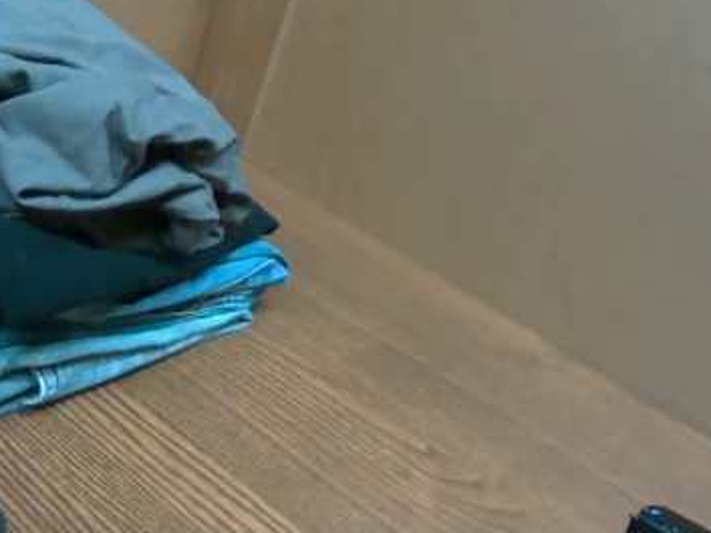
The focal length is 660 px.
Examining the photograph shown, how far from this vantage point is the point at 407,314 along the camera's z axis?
1.837ft

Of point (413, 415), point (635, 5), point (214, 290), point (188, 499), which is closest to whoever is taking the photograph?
point (188, 499)

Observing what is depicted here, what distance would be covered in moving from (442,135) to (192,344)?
1.089 feet

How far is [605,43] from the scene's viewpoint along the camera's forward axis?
1.798 feet

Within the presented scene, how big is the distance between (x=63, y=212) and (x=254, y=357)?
18.5 cm

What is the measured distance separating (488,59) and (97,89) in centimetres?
39.7

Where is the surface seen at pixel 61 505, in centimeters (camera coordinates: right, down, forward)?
(-12.9, 10.5, 27.4)

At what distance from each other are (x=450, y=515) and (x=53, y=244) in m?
0.254

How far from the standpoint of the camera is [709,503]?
19.10 inches

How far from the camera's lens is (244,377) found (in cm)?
40.1

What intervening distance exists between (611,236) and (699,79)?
13.8 centimetres

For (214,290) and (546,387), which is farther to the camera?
(546,387)

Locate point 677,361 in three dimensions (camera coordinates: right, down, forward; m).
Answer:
(0.279, 0.083, 0.581)

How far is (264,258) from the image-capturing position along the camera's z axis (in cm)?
43.4

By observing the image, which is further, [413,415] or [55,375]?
[413,415]

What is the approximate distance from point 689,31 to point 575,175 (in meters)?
0.135

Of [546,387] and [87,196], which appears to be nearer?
[87,196]

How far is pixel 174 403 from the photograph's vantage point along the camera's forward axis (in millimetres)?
357

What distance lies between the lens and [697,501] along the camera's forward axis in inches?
18.96

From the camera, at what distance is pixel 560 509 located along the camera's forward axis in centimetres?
41.0

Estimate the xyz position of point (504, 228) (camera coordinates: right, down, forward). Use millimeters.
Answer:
(137, -35, 620)

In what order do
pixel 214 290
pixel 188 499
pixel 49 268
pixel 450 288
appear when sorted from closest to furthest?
pixel 49 268, pixel 188 499, pixel 214 290, pixel 450 288

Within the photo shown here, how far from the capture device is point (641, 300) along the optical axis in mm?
582
